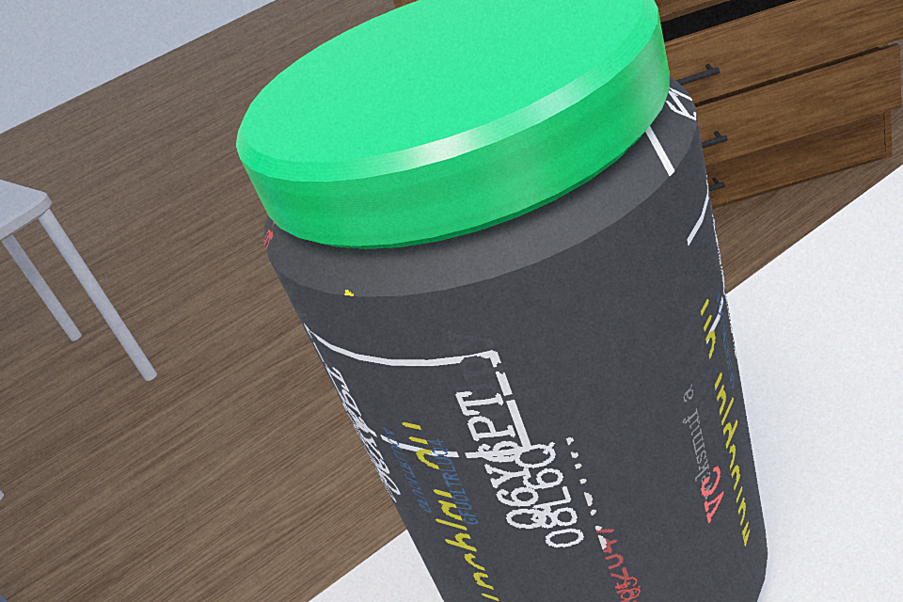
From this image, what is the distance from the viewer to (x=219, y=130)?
312.6 cm

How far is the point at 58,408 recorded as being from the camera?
6.434 ft

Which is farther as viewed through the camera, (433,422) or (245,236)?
(245,236)

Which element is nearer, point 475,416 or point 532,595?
point 475,416

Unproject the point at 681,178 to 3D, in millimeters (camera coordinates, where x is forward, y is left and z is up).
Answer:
(136, -35, 19)

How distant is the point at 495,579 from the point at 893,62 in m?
1.66

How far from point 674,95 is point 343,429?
4.915 feet

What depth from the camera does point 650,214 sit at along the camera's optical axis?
131mm

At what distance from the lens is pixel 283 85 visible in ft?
0.52

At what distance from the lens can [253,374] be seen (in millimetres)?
1833

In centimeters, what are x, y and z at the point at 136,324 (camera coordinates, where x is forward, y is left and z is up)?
(216.5, 76.5, -5.6)

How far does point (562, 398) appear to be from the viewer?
139 millimetres

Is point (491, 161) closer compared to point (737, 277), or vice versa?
point (491, 161)

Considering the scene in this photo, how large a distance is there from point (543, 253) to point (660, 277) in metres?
0.02

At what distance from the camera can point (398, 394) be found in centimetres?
14.4

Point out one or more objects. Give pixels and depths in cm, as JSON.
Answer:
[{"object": "jar", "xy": [519, 295], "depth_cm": 12.8}]

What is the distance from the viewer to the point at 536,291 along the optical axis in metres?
0.13

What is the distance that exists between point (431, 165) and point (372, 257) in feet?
0.07
